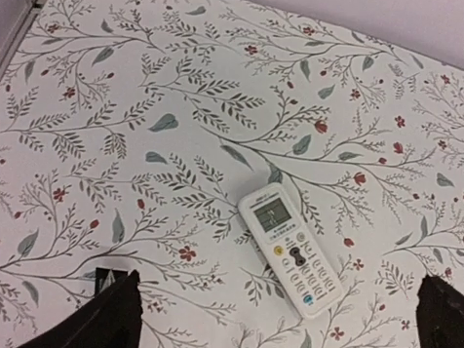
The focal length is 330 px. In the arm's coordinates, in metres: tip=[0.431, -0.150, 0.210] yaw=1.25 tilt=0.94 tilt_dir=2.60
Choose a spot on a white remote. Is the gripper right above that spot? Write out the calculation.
White remote: at (306, 276)
Going straight down, the gripper lands at: (213, 288)
Gap right in the picture ≈ 0.081 m
Gap up in the picture ≈ 0.013 m
Picture right, in the arm's axes = (cos(yaw), sin(yaw)) = (cos(1.25), sin(1.25)) = (0.315, 0.949)
Picture up, in the arm's axes = (-sin(yaw), cos(yaw)) = (-0.949, 0.315)
Move = gap right × picture right + gap up × picture up = 0.081 × (0.315, 0.949) + 0.013 × (-0.949, 0.315) = (0.013, 0.081) m
New position = tip + move = (0.431, -0.150) + (0.013, 0.081) = (0.444, -0.069) m
Distance to move = √(0.013² + 0.081²) = 0.082 m
Lined up (within 0.02 m)? 0.082 ≥ 0.02, so no
